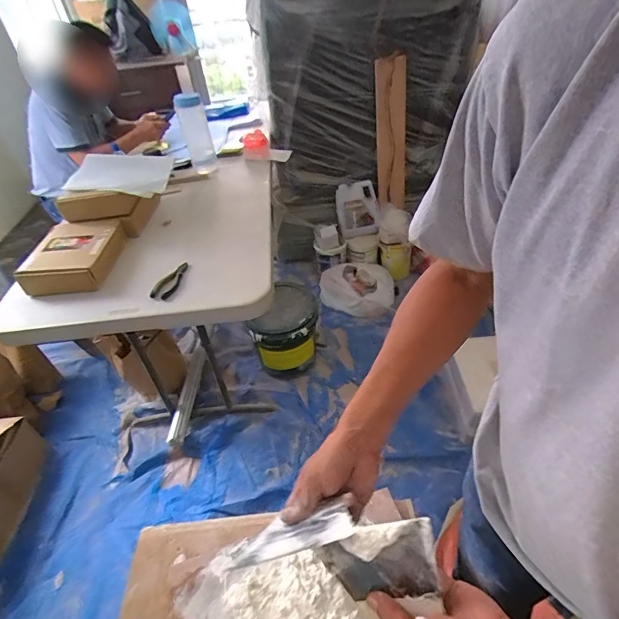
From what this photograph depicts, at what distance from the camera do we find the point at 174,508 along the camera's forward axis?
134.4 cm

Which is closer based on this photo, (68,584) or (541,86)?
(541,86)

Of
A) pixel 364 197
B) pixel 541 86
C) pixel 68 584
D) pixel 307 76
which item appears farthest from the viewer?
pixel 364 197

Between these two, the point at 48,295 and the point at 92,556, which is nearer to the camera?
the point at 48,295

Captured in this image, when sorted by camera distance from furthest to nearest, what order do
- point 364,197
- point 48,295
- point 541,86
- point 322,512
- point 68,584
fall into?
point 364,197, point 68,584, point 48,295, point 322,512, point 541,86

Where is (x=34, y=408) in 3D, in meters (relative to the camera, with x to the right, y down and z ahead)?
(-1.118, 0.404, 1.610)

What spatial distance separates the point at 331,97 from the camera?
1.749 metres

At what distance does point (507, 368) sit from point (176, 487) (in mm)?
1343

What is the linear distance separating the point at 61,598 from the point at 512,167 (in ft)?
5.262

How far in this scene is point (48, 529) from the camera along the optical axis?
134.8cm

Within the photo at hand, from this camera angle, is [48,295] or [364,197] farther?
[364,197]

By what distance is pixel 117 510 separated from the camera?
1.354 meters

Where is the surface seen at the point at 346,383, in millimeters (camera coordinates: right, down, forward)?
(162, 320, 1713)

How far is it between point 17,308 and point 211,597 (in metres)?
0.915

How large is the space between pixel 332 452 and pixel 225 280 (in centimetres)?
76.8

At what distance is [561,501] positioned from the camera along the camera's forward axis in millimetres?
314

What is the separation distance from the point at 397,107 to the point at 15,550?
7.497 ft

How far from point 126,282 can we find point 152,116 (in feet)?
4.261

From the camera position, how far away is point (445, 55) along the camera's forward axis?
1.746 metres

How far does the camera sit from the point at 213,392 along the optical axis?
1.661m

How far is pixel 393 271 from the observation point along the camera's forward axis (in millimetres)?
2112

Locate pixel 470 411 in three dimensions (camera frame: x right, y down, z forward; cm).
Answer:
(56.2, 35.3, 137.6)

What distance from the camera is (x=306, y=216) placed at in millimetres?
2127
